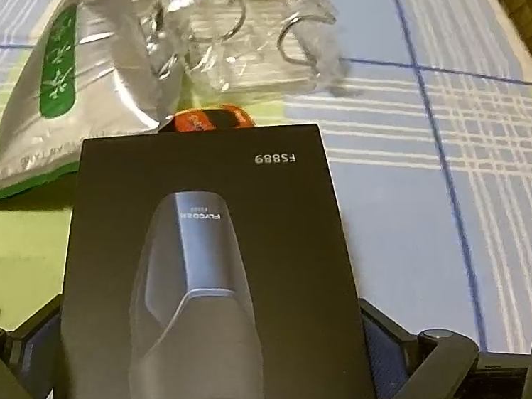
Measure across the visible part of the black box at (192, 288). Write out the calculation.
Physical size ≈ 6.9 cm
Edge pixels: (64, 284), (355, 294)
Size in the image = √((355 - 64)² + (294 - 284)²) = 291 px
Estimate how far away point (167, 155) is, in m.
0.147
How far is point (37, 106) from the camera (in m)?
0.217
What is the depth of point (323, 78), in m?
0.259
